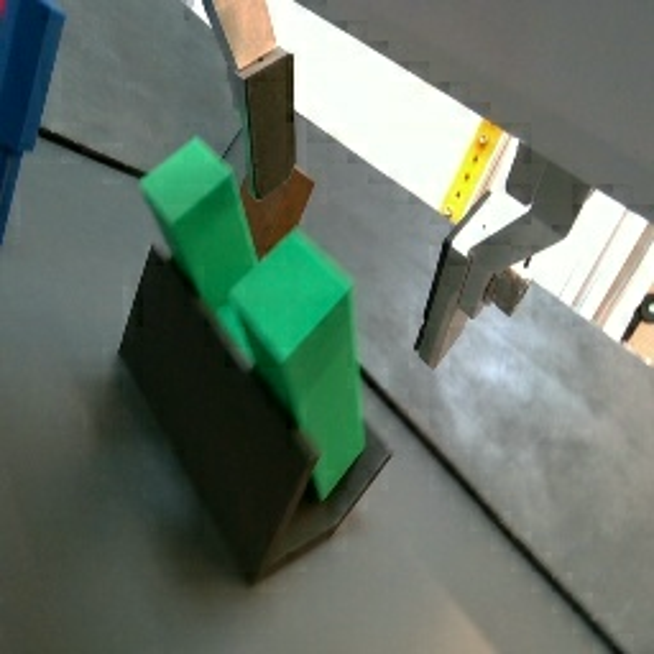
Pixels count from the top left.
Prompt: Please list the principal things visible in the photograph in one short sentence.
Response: The photograph shows two green blocks, a dark angular holder, gripper fingers, part of a blue object, a yellow strip with holes and a grey surface.

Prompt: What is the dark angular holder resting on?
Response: The grey surface

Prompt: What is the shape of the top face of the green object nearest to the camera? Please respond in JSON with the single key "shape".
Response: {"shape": "quadrilateral"}

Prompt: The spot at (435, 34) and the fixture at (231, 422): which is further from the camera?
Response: the fixture at (231, 422)

